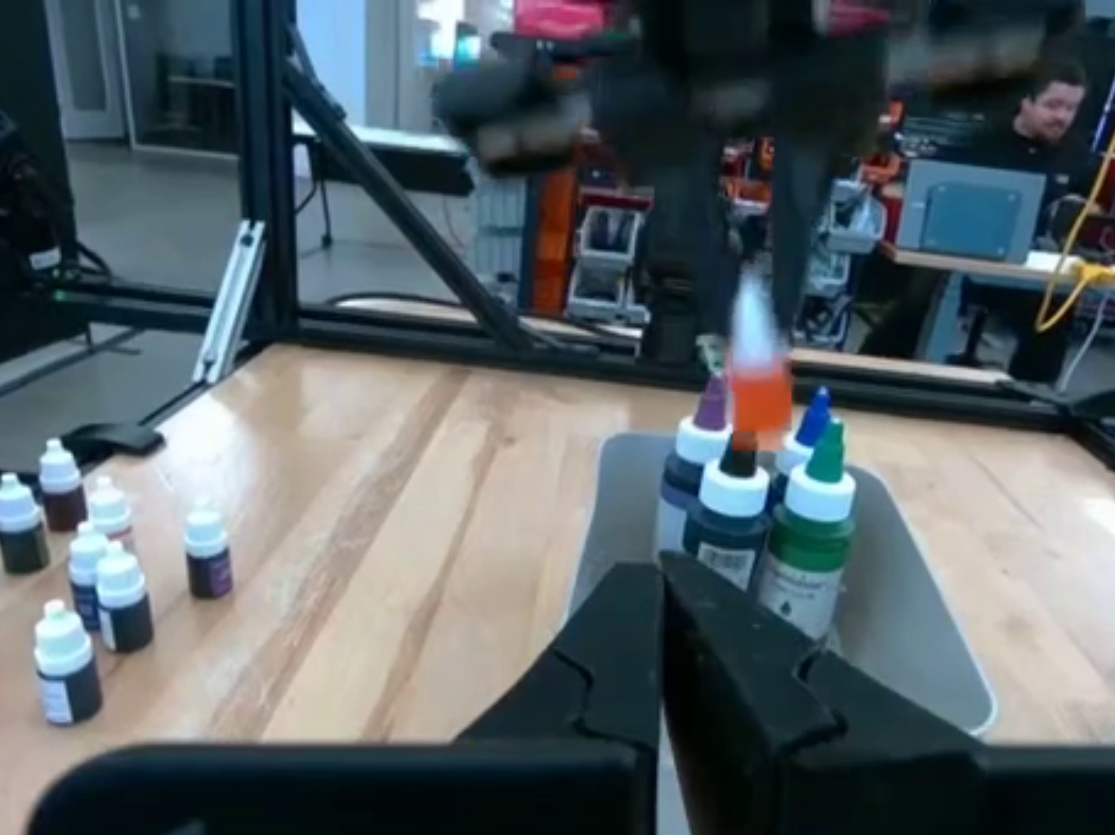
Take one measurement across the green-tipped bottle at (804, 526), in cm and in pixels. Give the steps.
Physical size ≈ 3.2 cm
Opposite edges: (775, 520), (851, 537)
Apparent size = sqrt((851 - 775)^2 + (537 - 520)^2) = 78 px
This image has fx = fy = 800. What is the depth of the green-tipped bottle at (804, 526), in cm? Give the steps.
Depth = focal length * physical size / apparent size = 800 * 3.2 / 78 = 32.8 cm
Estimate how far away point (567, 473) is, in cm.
53.4
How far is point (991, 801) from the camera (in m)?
0.036
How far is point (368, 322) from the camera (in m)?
0.743
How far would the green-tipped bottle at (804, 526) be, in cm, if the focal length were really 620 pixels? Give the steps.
Depth = focal length * physical size / apparent size = 620 * 3.2 / 78 = 25.4 cm
